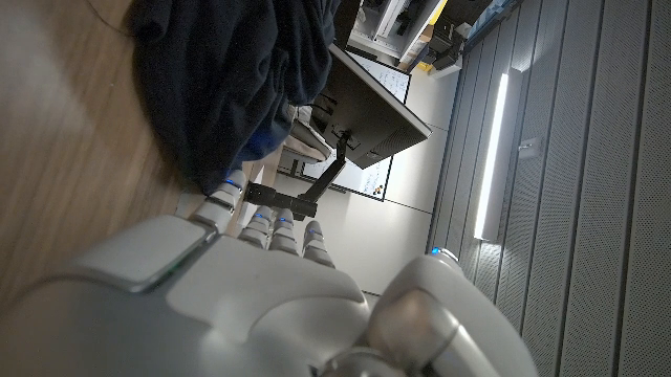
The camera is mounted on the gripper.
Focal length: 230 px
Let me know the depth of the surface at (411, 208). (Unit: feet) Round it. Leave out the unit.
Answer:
8
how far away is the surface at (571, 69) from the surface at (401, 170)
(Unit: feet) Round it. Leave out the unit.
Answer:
4
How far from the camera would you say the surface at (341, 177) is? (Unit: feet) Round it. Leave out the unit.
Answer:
6
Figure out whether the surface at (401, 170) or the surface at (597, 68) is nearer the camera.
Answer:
surface at (597, 68)
